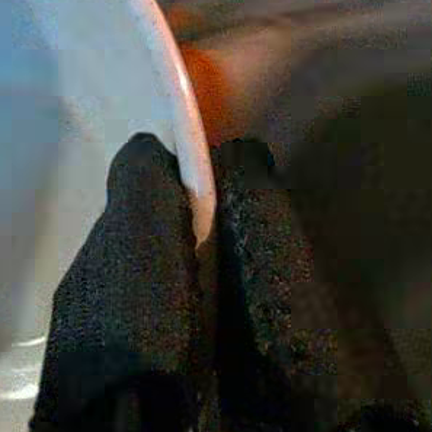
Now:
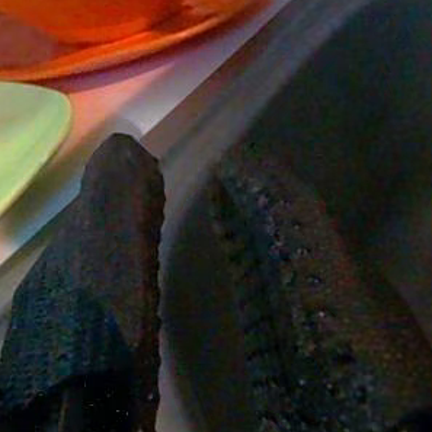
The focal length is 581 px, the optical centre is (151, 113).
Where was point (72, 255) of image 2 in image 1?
on the gripper
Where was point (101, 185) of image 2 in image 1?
on the gripper
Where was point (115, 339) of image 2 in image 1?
on the gripper
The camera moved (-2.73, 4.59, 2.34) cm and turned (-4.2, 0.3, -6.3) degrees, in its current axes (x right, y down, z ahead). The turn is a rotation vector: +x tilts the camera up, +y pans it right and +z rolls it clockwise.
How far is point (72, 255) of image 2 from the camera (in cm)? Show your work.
In image 1: it moves with the camera, so can't triangulate
Estimated depth ≈ 7.1 cm
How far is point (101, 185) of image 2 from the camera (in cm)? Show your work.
In image 1: it moves with the camera, so can't triangulate
Estimated depth ≈ 8.3 cm
